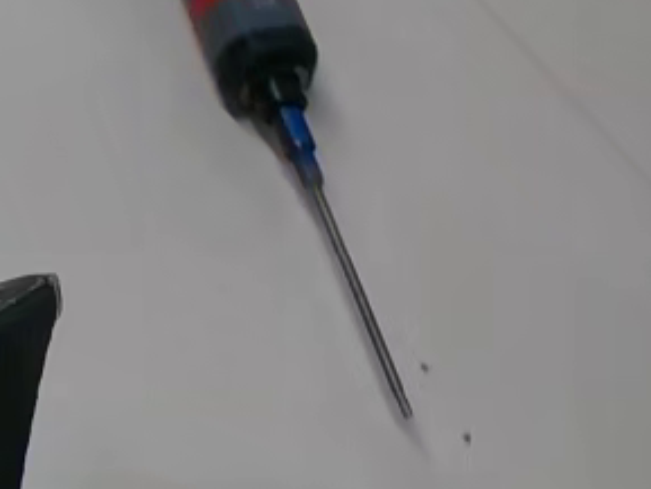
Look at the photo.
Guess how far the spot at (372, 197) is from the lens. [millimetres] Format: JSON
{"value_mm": 287}
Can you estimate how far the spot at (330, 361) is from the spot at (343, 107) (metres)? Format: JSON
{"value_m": 0.094}
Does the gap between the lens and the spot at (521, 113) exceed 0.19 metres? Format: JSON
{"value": true}
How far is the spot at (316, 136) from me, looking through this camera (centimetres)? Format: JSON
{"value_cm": 29.2}
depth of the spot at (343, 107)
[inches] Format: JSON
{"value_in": 11.9}
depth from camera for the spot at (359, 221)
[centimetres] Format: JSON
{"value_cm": 28.0}
